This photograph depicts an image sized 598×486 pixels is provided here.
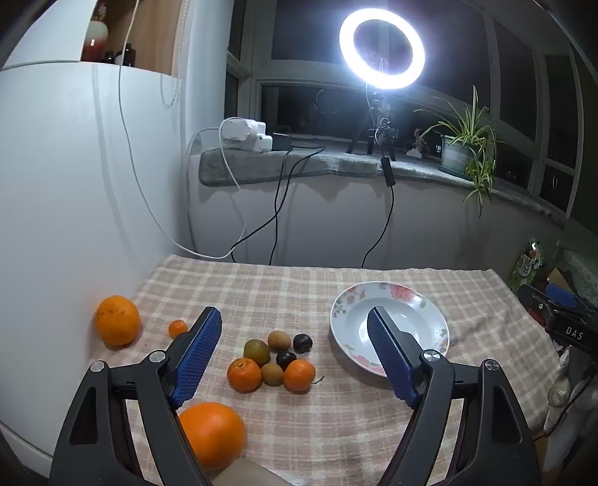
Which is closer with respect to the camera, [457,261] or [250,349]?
[250,349]

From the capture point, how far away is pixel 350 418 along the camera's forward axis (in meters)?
0.194

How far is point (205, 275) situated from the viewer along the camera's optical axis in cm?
40.1

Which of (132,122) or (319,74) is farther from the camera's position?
(319,74)

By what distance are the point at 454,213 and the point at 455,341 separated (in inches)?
16.27

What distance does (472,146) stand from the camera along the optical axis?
0.456 m

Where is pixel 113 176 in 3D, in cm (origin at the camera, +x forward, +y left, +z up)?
(26.1, 28.1, 11.1)

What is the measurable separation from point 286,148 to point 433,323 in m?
0.486

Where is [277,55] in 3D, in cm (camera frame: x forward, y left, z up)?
(89.8, 9.2, 101.8)

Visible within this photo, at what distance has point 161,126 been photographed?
36.7 cm

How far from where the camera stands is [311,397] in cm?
21.8

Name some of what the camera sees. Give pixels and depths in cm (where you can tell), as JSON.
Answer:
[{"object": "white wall", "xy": [74, 186]}, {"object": "tiny orange fruit", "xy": [178, 328]}, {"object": "flowered white plate", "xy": [408, 298], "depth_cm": 33.4}, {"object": "ring light", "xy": [381, 49]}, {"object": "checked tablecloth", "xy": [299, 284], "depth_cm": 39.7}]

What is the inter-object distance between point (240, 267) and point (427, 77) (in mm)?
1461

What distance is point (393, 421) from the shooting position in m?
0.183

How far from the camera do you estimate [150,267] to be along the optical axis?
395 mm

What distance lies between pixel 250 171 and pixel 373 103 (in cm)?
38.6

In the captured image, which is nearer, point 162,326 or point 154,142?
point 162,326

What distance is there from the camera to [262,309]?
34.0 centimetres
